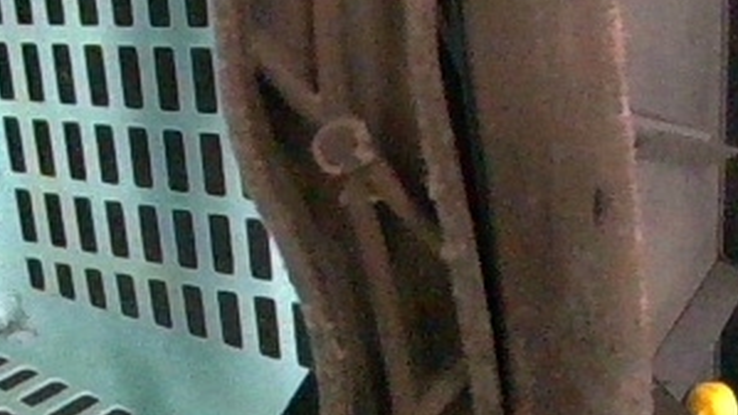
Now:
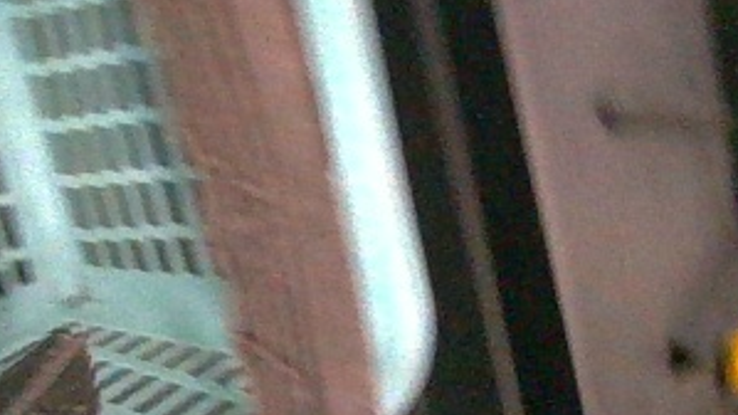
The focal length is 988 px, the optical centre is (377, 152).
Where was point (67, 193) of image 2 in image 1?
[13, 195]
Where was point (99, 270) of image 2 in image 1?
[43, 296]
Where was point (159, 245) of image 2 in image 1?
[124, 283]
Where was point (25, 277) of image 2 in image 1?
out of view
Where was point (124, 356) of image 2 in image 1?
out of view
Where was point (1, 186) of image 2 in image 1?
out of view
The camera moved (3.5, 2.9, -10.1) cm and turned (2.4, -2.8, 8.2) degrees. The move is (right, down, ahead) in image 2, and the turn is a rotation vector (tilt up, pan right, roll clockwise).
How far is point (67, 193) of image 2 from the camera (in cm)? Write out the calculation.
In image 1: (13, 195)
Lens distortion: small
With the camera's turn undone = (13, 195) rotated by (-2.4, 2.8, -8.2) degrees = (78, 283)
Parallax in y = 283 - 193 = 90 px
Pixels from centre = 283 - 152 = 131 px
Depth = (focal length · move down - pixels from centre · move ahead) / parallax = (988 · 2.9 - 131 · (-10.1)) / 90 = (2865.2 - (-1323.1)) / 90 = 4188.3 / 90 = 46.5 cm
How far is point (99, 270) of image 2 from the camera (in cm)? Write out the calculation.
In image 1: (43, 296)
Lens distortion: small
With the camera's turn undone = (43, 296) rotated by (-2.4, 2.8, -8.2) degrees = (120, 379)
Parallax in y = 379 - 270 = 109 px
Pixels from centre = 379 - 152 = 227 px
Depth = (focal length · move down - pixels from centre · move ahead) / parallax = (988 · 2.9 - 227 · (-10.1)) / 109 = (2865.2 - (-2292.7)) / 109 = 5157.9 / 109 = 47.3 cm
